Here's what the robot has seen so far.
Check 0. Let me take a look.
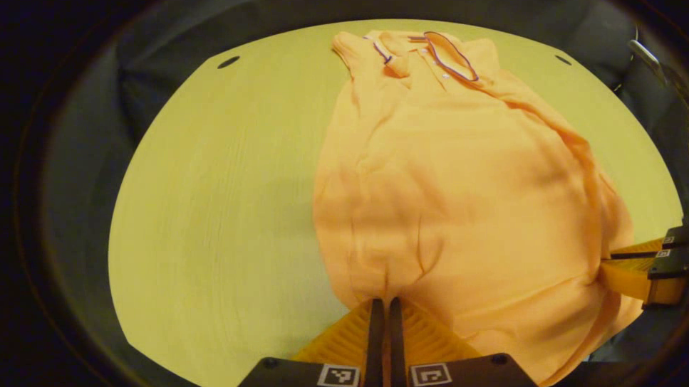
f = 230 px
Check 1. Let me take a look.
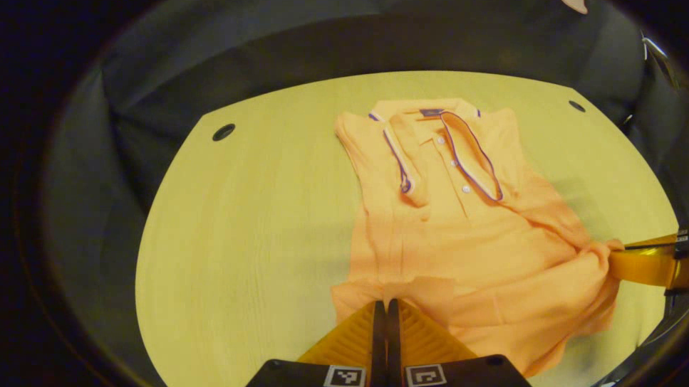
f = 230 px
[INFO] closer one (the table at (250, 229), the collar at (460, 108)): The table
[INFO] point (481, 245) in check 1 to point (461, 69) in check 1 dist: 544 millimetres
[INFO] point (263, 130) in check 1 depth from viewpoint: 417 millimetres
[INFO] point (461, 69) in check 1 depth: 467 millimetres
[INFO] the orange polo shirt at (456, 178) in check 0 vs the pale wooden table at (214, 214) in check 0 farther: The pale wooden table
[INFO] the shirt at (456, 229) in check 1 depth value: 213 millimetres
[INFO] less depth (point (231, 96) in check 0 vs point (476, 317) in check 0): Point (476, 317) in check 0
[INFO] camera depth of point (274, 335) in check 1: 183 millimetres
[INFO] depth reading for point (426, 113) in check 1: 347 millimetres
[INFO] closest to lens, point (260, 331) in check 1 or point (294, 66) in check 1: Point (260, 331) in check 1
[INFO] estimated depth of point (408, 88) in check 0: 229 millimetres
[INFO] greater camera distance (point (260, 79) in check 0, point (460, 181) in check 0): Point (260, 79) in check 0
